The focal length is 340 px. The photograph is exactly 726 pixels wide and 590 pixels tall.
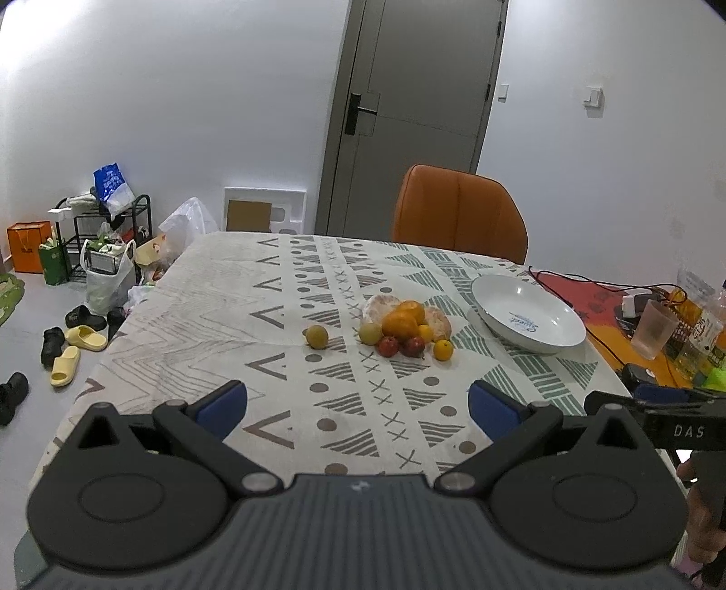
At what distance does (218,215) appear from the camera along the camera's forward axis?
1.736 m

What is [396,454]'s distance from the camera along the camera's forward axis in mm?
268

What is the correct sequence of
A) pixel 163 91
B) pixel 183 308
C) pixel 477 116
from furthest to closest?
pixel 477 116, pixel 163 91, pixel 183 308

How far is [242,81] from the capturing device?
1.399 metres

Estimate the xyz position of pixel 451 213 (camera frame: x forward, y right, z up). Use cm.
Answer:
(96.9, 27.7, 27.1)

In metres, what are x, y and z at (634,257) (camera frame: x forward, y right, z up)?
(0.809, 0.883, 0.148)

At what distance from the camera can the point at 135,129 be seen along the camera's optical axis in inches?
54.67

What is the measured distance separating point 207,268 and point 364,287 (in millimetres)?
250

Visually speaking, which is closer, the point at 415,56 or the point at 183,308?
the point at 183,308

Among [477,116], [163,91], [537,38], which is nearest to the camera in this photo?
[537,38]

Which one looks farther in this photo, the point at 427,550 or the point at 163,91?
the point at 163,91

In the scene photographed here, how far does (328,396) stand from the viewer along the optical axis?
31.6 centimetres

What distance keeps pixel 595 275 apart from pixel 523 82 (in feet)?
3.503

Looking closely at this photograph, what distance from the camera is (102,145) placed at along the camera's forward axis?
4.505 ft

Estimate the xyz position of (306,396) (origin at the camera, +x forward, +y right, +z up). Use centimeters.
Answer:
(31.2, -5.1, -8.9)

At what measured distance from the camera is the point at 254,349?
356 mm

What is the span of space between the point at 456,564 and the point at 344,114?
1858 millimetres

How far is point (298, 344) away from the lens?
379mm

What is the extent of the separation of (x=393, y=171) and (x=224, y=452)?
188.7 centimetres

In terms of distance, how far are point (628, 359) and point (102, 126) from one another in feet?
7.968

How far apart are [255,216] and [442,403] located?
1657mm

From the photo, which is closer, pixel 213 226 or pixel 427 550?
pixel 427 550

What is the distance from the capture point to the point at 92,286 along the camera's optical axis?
1.347 meters
